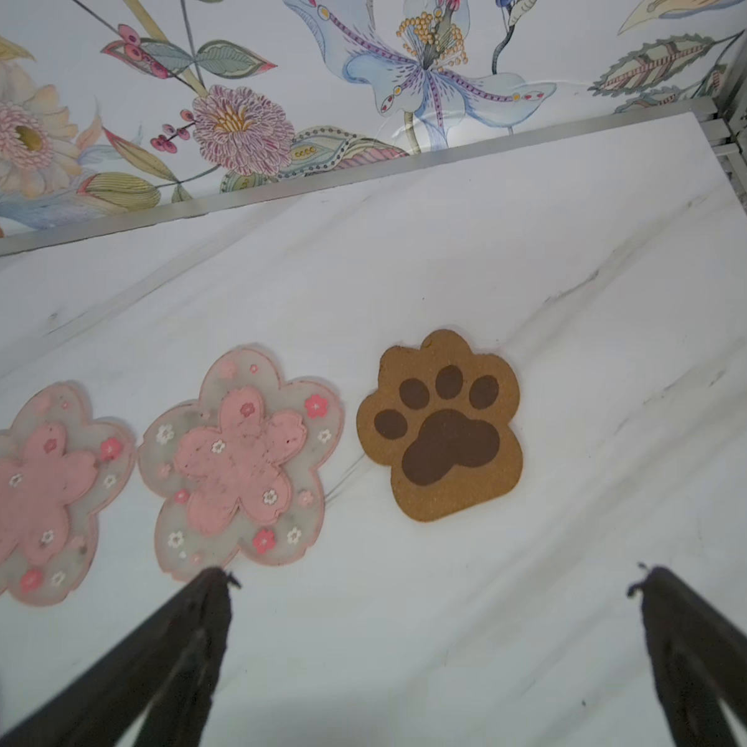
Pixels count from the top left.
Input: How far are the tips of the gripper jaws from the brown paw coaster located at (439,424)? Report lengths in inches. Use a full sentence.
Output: The distance separating the brown paw coaster located at (439,424) from the fingertips is 7.8 inches.
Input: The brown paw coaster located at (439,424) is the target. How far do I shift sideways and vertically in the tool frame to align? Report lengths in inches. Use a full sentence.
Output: To center the brown paw coaster located at (439,424) on the tool axis, the gripper moves 0.4 inches right and 3.4 inches down.
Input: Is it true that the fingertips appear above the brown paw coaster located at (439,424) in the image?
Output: No.
